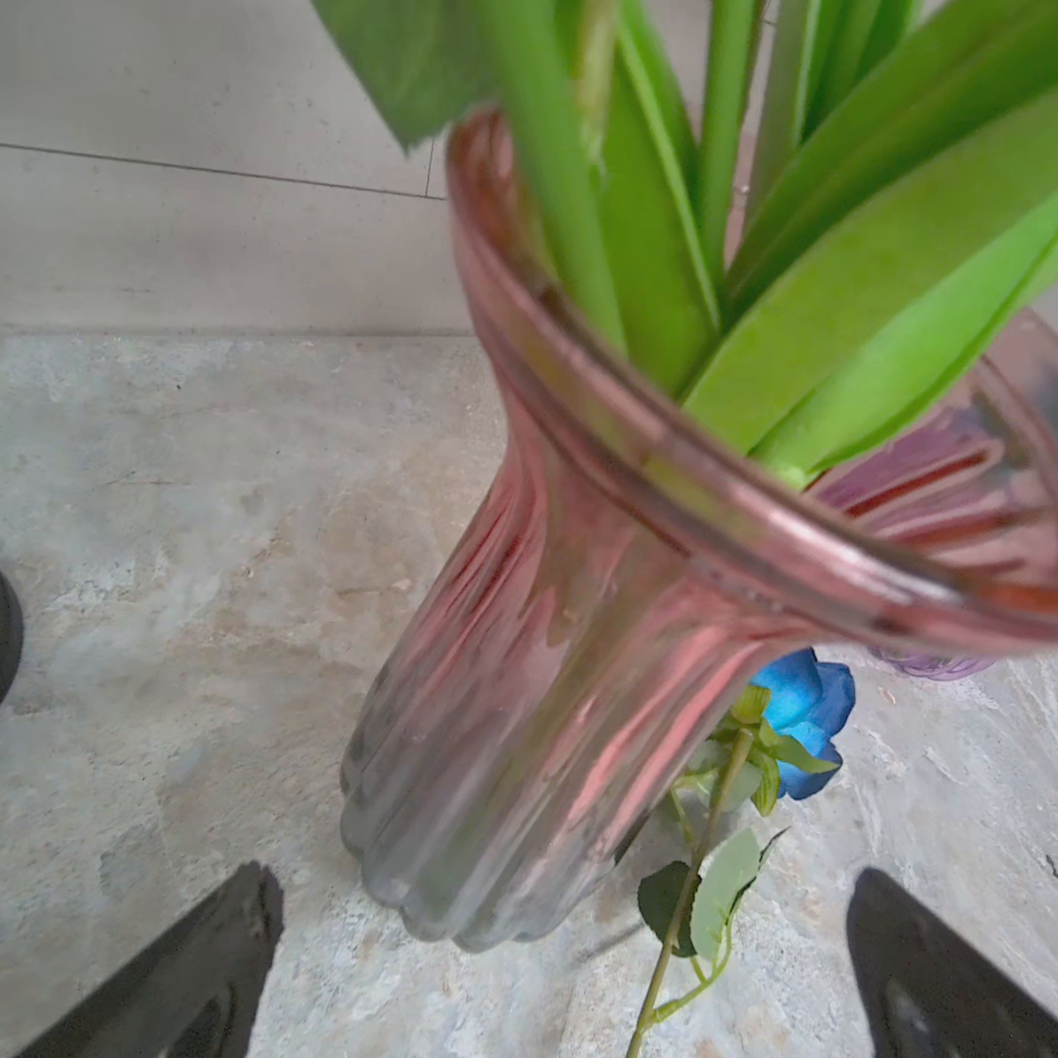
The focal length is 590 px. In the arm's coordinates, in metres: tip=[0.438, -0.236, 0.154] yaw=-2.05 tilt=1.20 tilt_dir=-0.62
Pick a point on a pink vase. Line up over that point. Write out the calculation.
Pink vase: pixel (470, 801)
Going straight down, the gripper lands at: (425, 992)
Error right in the image ~ -0.008 m (measured parallel to the ground, though from here the point appears right of the landing spot)
Error up in the image ~ 0.027 m
Image right, in the arm's axes = (cos(yaw), sin(yaw)) = (cos(-2.05), sin(-2.05)) = (-0.461, -0.887)
Image up, in the arm's axes = (-sin(yaw), cos(yaw)) = (0.887, -0.461)
Move = error right * image right + error up * image up = -0.008 * (-0.461, -0.887) + 0.027 * (0.887, -0.461) = (0.028, -0.005) m
Goal = tip + move = (0.438, -0.236) + (0.028, -0.005) = (0.466, -0.241) m
Distance to move = sqrt(0.028**2 + (-0.005)**2) = 0.028 m
Lined up before the move (within 0.02 m)? 0.028 >= 0.02, so no
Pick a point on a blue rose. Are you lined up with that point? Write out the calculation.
Blue rose: pixel (812, 690)
Going straight down, the gripper lands at: (425, 992)
Error right in the image ~ 0.138 m
Error up in the image ~ 0.095 m
Image right, in the arm's axes = (cos(yaw), sin(yaw)) = (cos(-2.05), sin(-2.05)) = (-0.461, -0.887)
Image up, in the arm's axes = (-sin(yaw), cos(yaw)) = (0.887, -0.461)
Move = error right * image right + error up * image up = 0.138 * (-0.461, -0.887) + 0.095 * (0.887, -0.461) = (0.021, -0.166) m
Goal = tip + move = (0.438, -0.236) + (0.021, -0.166) = (0.459, -0.402) m
Distance to move = sqrt(0.021**2 + (-0.166)**2) = 0.167 m
Lined up (within 0.02 m)? 0.167 >= 0.02, so no
